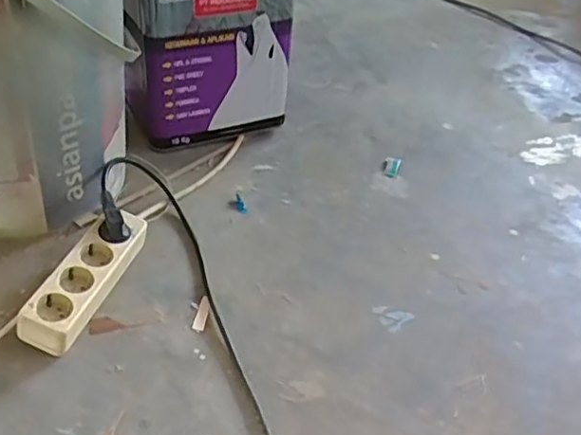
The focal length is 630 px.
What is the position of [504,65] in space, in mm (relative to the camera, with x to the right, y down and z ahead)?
(441, -314, 1328)

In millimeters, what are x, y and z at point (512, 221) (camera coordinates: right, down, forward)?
(313, 5, 912)

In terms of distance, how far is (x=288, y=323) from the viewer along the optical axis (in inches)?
28.49

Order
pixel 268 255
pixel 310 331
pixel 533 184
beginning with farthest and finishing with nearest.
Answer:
pixel 533 184
pixel 268 255
pixel 310 331

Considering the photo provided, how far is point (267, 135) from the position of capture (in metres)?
1.038

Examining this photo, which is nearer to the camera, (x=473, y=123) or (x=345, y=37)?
(x=473, y=123)

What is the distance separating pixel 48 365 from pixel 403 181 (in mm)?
576

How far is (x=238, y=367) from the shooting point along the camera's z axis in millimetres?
663

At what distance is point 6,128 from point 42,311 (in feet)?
0.663

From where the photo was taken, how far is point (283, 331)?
0.714m

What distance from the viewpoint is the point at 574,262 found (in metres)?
0.869

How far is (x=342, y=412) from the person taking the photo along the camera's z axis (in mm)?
641

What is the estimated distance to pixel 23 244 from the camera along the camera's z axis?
30.15 inches

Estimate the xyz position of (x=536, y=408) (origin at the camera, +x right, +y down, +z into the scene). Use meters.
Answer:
(0.258, 0.201, 0.677)

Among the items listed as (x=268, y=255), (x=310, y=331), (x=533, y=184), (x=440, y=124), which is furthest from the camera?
(x=440, y=124)

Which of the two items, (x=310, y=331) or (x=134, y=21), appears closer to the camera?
(x=310, y=331)

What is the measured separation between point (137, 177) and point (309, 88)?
417mm

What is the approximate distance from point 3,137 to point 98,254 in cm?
16.6

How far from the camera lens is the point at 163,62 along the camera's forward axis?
868 millimetres

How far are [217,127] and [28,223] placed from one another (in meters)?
0.341

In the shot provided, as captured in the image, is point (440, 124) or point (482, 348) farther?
point (440, 124)

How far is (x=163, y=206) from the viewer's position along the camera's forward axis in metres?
0.859

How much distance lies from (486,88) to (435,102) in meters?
0.152
